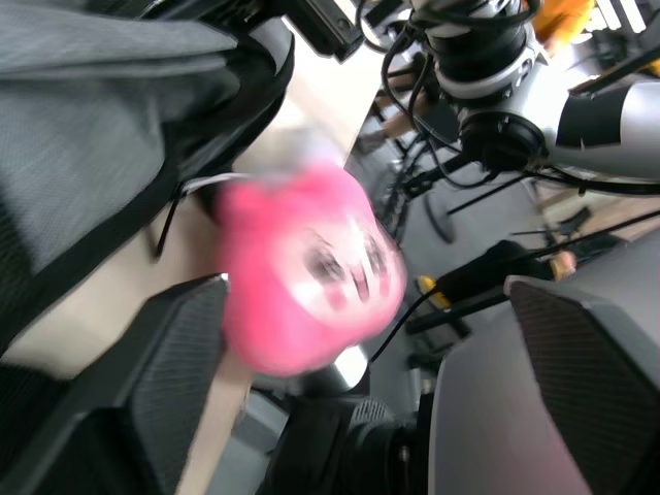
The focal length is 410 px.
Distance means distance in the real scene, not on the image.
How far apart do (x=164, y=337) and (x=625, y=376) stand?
0.245ft

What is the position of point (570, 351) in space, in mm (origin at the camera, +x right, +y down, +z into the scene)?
(46, 20, 78)

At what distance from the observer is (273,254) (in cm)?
17.5

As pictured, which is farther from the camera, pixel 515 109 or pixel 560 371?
pixel 515 109

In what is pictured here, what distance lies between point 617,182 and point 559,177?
4.1 cm

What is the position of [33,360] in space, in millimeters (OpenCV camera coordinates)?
(-89, 34, 119)

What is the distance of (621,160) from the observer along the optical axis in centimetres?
29.7

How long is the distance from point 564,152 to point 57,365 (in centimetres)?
34.4

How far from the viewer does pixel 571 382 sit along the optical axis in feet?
0.253

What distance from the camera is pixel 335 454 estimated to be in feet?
0.975

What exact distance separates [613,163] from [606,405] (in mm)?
301

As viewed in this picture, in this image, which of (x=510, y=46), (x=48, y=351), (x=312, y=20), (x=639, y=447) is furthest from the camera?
(x=510, y=46)

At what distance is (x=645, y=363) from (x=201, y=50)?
0.520ft

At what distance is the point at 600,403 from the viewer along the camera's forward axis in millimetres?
69

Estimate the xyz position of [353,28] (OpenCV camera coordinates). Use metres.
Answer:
(0.010, -0.096, 0.178)

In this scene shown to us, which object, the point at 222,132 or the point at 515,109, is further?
the point at 515,109

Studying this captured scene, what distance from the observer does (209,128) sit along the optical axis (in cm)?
17.7

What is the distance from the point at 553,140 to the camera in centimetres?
30.5

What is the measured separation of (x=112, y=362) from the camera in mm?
61

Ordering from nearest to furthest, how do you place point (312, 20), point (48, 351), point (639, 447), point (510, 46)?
point (639, 447), point (48, 351), point (312, 20), point (510, 46)

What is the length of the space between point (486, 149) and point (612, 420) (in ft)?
0.931

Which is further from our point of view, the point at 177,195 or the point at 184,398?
the point at 177,195

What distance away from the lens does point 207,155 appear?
0.188m
